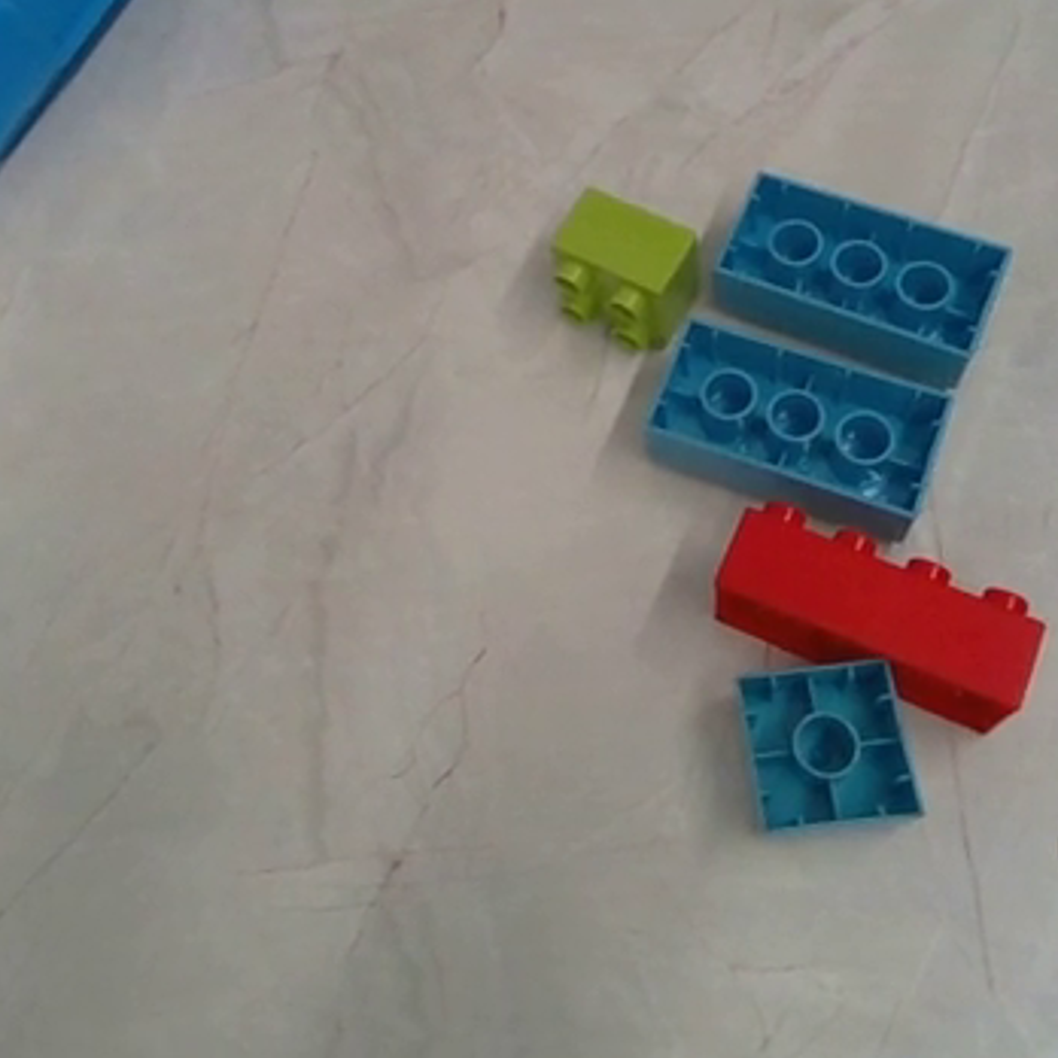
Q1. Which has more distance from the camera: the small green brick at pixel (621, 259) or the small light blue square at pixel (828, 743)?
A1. small green brick

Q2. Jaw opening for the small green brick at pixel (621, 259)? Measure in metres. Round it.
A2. 0.04

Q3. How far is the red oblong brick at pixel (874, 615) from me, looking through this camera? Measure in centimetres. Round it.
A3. 24

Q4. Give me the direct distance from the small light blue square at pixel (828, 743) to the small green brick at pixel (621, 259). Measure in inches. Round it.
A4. 5

